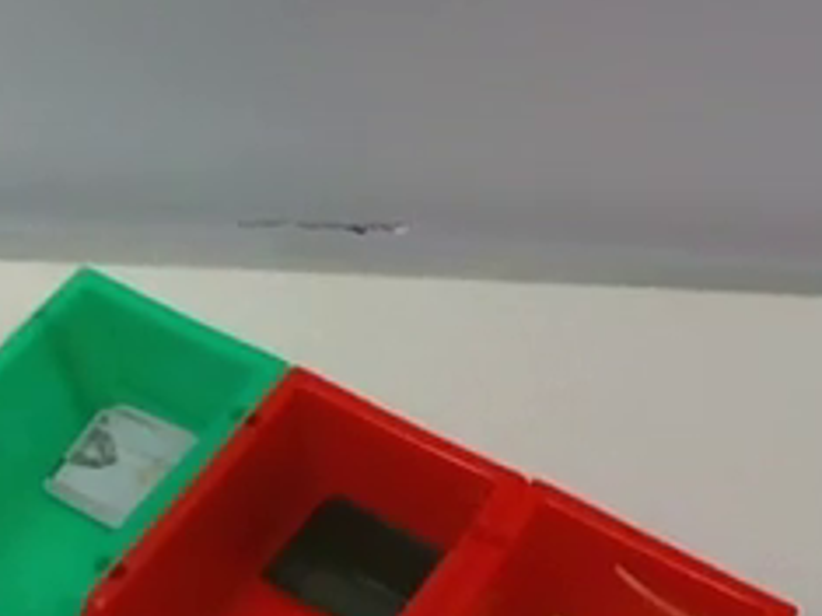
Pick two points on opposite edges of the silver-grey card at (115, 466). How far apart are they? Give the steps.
Physical span ~ 5.9 cm
Endpoints: (82, 512), (153, 417)
Span in the image = sqrt((153 - 82)**2 + (512 - 417)**2) = 119 px
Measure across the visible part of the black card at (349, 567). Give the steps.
Physical span ~ 5.1 cm
Endpoints: (319, 613), (382, 520)
Span in the image = sqrt((382 - 319)**2 + (613 - 520)**2) = 112 px
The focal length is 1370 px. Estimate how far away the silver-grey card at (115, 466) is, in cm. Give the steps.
Distance from the camera = focal length * physical span / span in the image = 1370 * 5.9 / 119 = 67.9 cm
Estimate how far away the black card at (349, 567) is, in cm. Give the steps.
Distance from the camera = focal length * physical span / span in the image = 1370 * 5.1 / 112 = 62.4 cm
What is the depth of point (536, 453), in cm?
68.1
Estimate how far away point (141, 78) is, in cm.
70.9
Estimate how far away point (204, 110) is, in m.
0.722
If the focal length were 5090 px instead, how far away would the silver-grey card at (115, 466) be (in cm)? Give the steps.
Distance from the camera = focal length * physical span / span in the image = 5090 * 5.9 / 119 = 252.4 cm
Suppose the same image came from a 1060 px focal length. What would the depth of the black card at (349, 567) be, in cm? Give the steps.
Distance from the camera = focal length * physical span / span in the image = 1060 * 5.1 / 112 = 48.3 cm
